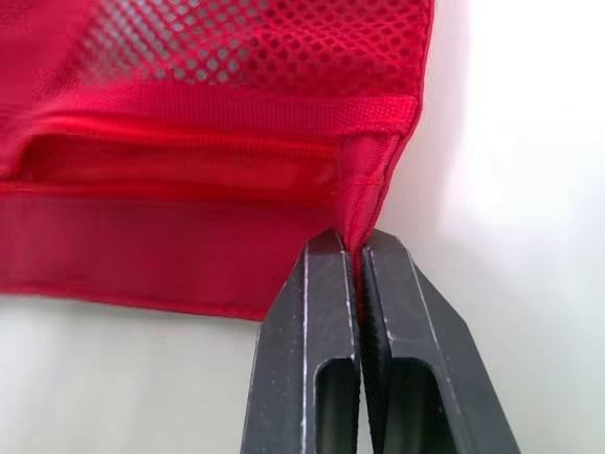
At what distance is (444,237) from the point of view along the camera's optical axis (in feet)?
0.338

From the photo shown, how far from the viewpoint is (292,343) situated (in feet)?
0.199

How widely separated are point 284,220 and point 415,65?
1.96 inches

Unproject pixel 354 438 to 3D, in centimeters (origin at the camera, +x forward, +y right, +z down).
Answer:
(6.3, 0.8, 3.3)

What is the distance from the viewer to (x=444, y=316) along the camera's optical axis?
0.064 meters

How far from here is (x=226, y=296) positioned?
10.0 cm

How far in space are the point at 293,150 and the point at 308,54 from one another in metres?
0.024

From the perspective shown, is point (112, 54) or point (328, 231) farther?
point (112, 54)

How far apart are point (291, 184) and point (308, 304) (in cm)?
4.4

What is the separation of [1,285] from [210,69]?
3.36 inches

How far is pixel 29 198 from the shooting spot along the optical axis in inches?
4.57

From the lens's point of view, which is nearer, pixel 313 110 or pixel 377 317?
pixel 377 317

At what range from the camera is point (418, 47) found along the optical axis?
100mm

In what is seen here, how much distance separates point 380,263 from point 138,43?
95 mm

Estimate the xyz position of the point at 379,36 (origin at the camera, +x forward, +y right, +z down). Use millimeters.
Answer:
(101, 19, -48)

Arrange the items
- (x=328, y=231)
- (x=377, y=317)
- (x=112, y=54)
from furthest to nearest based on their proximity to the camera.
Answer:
(x=112, y=54)
(x=328, y=231)
(x=377, y=317)

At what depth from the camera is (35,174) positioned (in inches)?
4.55

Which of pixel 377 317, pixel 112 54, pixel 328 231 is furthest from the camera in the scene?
pixel 112 54

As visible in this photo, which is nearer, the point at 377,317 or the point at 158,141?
the point at 377,317

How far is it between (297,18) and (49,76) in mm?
78

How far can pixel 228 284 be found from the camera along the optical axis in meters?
0.101

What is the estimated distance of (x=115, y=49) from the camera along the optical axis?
0.117 m

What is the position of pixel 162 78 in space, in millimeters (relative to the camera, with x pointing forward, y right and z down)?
(108, -38, -40)
